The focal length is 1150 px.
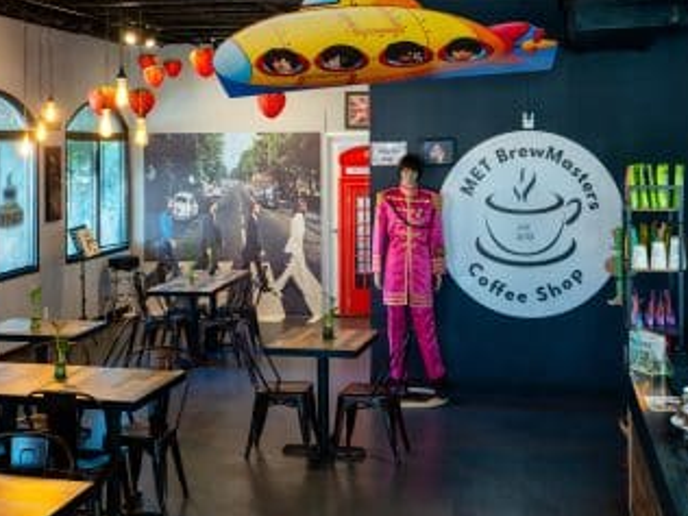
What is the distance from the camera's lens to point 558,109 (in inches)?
387

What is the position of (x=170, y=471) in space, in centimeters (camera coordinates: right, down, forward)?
(-113, 140, 746)

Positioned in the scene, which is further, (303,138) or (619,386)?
(303,138)

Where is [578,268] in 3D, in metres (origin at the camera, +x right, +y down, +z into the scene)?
(1.99, 0.09, 9.86)

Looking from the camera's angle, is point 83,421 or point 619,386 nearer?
point 83,421

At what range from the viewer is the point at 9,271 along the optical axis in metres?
11.9

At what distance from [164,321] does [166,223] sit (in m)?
4.12

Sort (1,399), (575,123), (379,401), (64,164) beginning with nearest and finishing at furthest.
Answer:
(1,399) < (379,401) < (575,123) < (64,164)

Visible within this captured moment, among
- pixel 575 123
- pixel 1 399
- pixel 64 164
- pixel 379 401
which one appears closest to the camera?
pixel 1 399

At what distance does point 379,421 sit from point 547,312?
6.47 ft

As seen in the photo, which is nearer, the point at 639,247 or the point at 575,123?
the point at 639,247

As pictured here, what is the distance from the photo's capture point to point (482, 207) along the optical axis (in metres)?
9.97

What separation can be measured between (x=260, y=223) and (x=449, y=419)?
6.38 metres

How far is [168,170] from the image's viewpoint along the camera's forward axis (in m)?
15.1

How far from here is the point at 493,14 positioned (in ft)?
32.8

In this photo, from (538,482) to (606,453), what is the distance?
2.98ft

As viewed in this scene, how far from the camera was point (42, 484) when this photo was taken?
4.47 meters

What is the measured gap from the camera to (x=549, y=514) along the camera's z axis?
6571 millimetres

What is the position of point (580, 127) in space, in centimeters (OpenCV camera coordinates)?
(199, -110, 978)

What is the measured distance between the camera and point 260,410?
783 cm

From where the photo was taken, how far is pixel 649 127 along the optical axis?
31.8 feet

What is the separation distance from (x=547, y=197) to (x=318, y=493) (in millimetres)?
3954

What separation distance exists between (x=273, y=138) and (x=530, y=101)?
18.2ft
